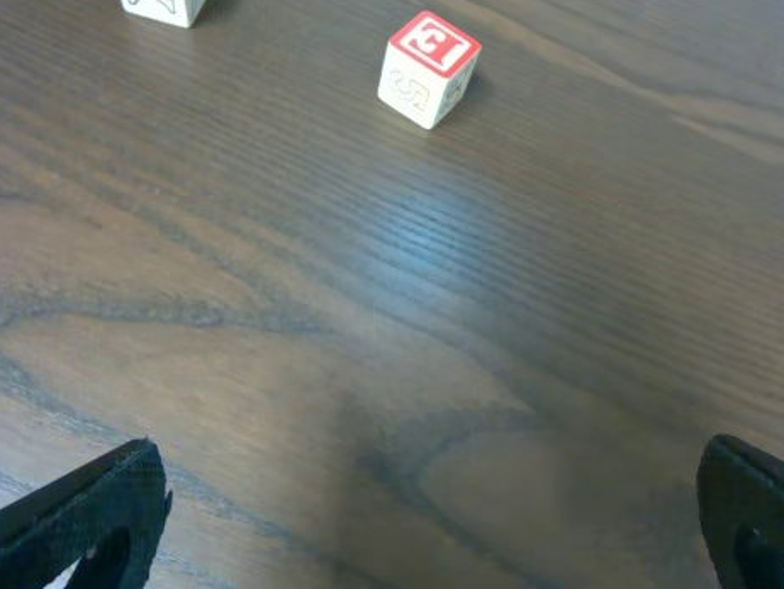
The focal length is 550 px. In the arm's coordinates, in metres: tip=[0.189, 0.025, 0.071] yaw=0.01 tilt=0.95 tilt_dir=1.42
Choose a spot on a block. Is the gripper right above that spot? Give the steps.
Block: at (433, 53)
Where the gripper would land: (363, 526)
Error right in the image ≈ 0.014 m
Error up in the image ≈ 0.171 m
Image right, in the arm's axes = (cos(yaw), sin(yaw)) = (cos(0.01), sin(0.01)) = (1.000, 0.010)
Image up, in the arm's axes = (-sin(yaw), cos(yaw)) = (-0.010, 1.000)
Move = error right × image right + error up × image up = 0.014 × (1.000, 0.010) + 0.171 × (-0.010, 1.000) = (0.012, 0.171) m
Target = tip + move = (0.189, 0.025) + (0.012, 0.171) = (0.201, 0.196) m
Distance to move = √(0.012² + 0.171²) = 0.171 m
Lined up (within 0.02 m)? 0.171 ≥ 0.02, so no
